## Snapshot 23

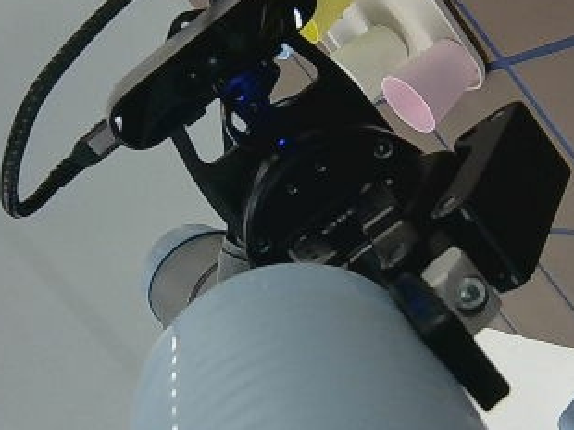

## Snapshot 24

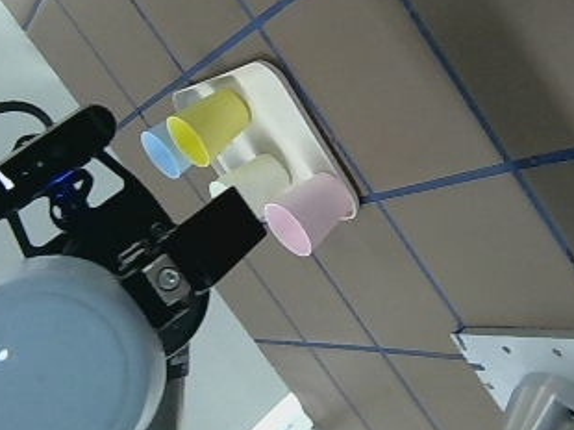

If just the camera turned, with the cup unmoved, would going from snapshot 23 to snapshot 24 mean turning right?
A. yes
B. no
A.
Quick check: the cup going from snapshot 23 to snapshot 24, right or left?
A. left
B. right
A.
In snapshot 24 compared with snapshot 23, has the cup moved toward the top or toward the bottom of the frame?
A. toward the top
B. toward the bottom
B.
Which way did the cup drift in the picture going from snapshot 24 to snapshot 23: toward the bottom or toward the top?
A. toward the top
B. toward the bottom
A.
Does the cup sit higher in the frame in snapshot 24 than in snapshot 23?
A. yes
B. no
B.
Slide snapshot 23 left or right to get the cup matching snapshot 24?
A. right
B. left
B.
